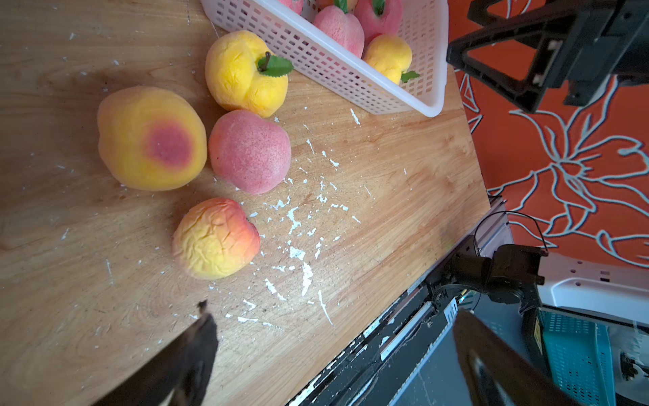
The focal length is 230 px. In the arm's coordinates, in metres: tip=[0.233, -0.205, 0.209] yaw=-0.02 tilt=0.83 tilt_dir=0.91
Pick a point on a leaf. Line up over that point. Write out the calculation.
Leaf: at (273, 65)
Spot straight below the gripper: (234, 270)
Gap right in the picture: about 0.009 m
Gap up in the picture: about 0.187 m
Picture right, in the arm's axes = (cos(yaw), sin(yaw)) = (cos(-0.02), sin(-0.02)) = (1.000, -0.020)
Picture up, in the arm's axes = (-sin(yaw), cos(yaw)) = (0.020, 1.000)
Move = gap right * picture right + gap up * picture up = 0.009 * (1.000, -0.020) + 0.187 * (0.020, 1.000) = (0.013, 0.187) m
Goal = tip + move = (0.233, -0.205) + (0.013, 0.187) = (0.246, -0.018) m
Length of the move = sqrt(0.013^2 + 0.187^2) = 0.187 m
Lined up already (within 0.02 m)? 0.187 >= 0.02, so no
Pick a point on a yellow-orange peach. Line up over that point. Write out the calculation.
Yellow-orange peach: at (152, 129)
Spot straight below the gripper: (234, 270)
Gap right in the picture: about -0.077 m
Gap up in the picture: about 0.106 m
Picture right, in the arm's axes = (cos(yaw), sin(yaw)) = (cos(-0.02), sin(-0.02)) = (1.000, -0.020)
Picture up, in the arm's axes = (-sin(yaw), cos(yaw)) = (0.020, 1.000)
Move = gap right * picture right + gap up * picture up = -0.077 * (1.000, -0.020) + 0.106 * (0.020, 1.000) = (-0.075, 0.108) m
Goal = tip + move = (0.233, -0.205) + (-0.075, 0.108) = (0.158, -0.097) m
Length of the move = sqrt((-0.075)^2 + 0.108^2) = 0.131 m
Lined up already (within 0.02 m)? 0.131 >= 0.02, so no
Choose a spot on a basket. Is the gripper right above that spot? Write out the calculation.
Basket: at (355, 86)
Spot straight below the gripper: (234, 270)
Gap right in the picture: about 0.131 m
Gap up in the picture: about 0.222 m
Picture right, in the arm's axes = (cos(yaw), sin(yaw)) = (cos(-0.02), sin(-0.02)) = (1.000, -0.020)
Picture up, in the arm's axes = (-sin(yaw), cos(yaw)) = (0.020, 1.000)
Move = gap right * picture right + gap up * picture up = 0.131 * (1.000, -0.020) + 0.222 * (0.020, 1.000) = (0.135, 0.219) m
Goal = tip + move = (0.233, -0.205) + (0.135, 0.219) = (0.368, 0.014) m
Length of the move = sqrt(0.135^2 + 0.219^2) = 0.257 m
Lined up (within 0.02 m)? 0.257 >= 0.02, so no
